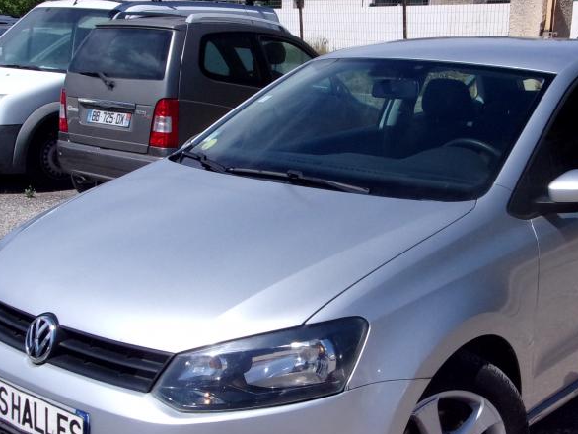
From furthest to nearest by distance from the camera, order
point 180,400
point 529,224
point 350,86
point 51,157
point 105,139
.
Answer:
1. point 51,157
2. point 105,139
3. point 350,86
4. point 529,224
5. point 180,400

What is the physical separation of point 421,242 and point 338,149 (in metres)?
0.96

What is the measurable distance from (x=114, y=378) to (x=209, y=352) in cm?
30

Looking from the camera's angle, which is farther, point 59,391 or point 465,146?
point 465,146

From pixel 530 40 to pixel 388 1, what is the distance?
33.4 m

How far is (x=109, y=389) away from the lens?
8.12 feet

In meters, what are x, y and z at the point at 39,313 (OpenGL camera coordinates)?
(-0.73, -0.29, -2.70)

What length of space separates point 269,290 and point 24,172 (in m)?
6.58

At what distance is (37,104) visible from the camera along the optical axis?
8.58 m

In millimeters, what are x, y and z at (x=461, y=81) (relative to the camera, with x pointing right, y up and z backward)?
(721, 568, -3697)

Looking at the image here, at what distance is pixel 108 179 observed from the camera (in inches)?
284

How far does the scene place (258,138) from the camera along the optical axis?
12.8ft

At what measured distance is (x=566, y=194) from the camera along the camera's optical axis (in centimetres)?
306

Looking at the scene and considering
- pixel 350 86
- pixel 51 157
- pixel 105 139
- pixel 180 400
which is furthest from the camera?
pixel 51 157

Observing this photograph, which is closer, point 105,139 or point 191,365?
point 191,365

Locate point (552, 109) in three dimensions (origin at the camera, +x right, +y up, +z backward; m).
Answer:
(1.02, 0.42, -3.39)

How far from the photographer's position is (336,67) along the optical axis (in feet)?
13.9

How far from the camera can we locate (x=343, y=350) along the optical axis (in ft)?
7.98

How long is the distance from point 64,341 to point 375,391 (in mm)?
907

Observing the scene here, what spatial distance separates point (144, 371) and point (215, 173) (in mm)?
1328

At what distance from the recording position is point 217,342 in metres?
2.41

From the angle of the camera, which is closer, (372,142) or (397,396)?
(397,396)

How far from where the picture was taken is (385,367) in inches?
97.1
